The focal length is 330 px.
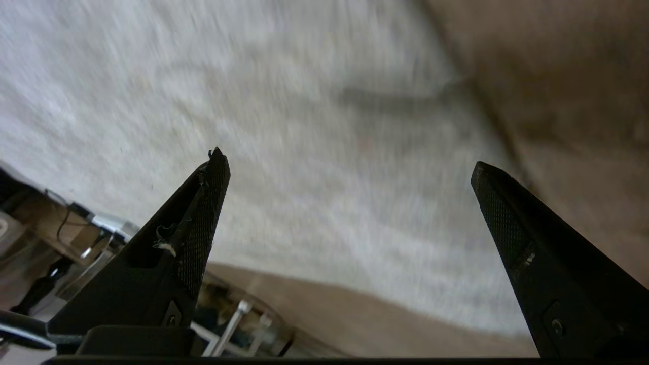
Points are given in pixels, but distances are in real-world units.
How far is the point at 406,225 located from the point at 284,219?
13.1 centimetres

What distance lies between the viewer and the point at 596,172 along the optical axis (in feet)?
0.470

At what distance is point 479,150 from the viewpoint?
0.156m

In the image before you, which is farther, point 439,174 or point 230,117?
point 230,117

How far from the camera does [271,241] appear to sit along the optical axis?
0.387 metres

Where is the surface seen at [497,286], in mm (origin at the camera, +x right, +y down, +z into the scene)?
(130, 72, 242)

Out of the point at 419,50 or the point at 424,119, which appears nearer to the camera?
the point at 419,50

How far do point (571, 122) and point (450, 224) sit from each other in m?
0.087

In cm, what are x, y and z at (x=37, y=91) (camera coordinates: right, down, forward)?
(-27.1, -9.5, 30.9)

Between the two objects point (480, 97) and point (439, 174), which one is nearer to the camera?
point (480, 97)

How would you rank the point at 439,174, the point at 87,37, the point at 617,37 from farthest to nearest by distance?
the point at 87,37 > the point at 439,174 > the point at 617,37

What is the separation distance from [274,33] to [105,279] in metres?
0.112

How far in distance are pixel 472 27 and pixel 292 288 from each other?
54.4cm

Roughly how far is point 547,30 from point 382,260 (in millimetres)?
215

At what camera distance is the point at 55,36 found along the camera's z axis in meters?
0.217

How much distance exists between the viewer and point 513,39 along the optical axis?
113 mm

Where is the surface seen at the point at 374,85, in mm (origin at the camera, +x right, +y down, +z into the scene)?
(22, -45, 140)

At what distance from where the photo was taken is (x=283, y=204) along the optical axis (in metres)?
0.282

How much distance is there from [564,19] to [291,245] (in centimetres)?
30.8

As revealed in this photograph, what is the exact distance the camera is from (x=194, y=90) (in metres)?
0.200

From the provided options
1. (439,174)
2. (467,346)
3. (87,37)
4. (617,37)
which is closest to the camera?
(617,37)

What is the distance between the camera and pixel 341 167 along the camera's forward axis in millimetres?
197

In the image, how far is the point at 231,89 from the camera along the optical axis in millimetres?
184
